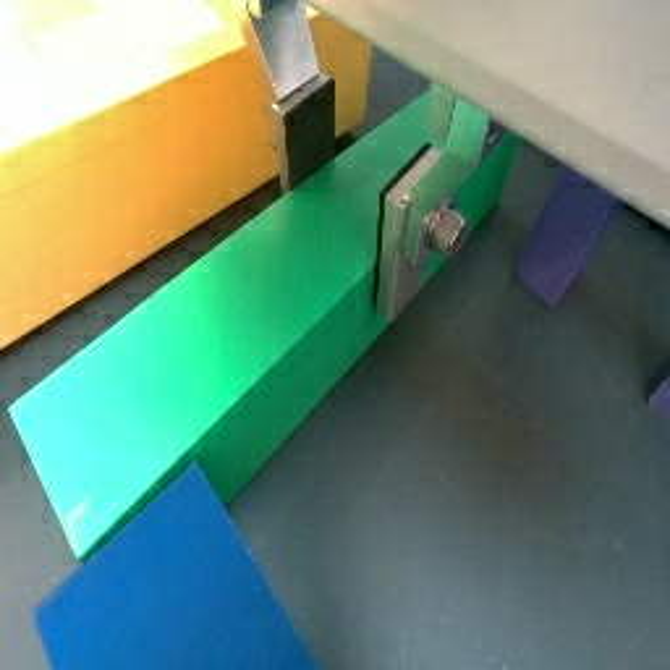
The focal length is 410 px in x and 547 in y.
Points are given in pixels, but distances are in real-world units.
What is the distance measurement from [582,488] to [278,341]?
0.109 metres

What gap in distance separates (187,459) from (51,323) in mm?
86

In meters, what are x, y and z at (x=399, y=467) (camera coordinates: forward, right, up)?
(0.136, 0.024, -0.033)

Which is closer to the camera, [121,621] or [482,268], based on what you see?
[121,621]

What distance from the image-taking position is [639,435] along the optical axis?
148mm

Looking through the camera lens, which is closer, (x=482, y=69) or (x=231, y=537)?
(x=482, y=69)

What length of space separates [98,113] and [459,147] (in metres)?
0.112

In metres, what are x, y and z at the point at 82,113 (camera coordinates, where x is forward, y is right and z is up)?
(0.125, -0.076, 0.051)

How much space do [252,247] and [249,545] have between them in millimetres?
73

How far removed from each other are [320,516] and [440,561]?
3.8 cm

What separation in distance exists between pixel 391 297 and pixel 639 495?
98 mm

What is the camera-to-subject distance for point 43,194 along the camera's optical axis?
127mm

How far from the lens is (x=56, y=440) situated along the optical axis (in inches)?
4.09

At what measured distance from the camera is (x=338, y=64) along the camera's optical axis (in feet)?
0.612

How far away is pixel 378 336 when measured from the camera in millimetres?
160

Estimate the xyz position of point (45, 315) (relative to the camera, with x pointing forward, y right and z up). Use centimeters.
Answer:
(14.8, -10.3, 0.5)

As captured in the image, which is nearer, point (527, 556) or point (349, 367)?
point (527, 556)

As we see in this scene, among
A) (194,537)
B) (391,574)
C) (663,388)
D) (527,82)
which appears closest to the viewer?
(527,82)

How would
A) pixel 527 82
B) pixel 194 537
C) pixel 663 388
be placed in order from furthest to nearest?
1. pixel 663 388
2. pixel 194 537
3. pixel 527 82

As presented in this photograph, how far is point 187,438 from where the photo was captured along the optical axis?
0.106 m

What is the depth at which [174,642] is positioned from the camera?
0.252 ft

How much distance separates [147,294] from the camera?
0.162m

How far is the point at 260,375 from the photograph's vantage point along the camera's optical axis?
11.7 cm
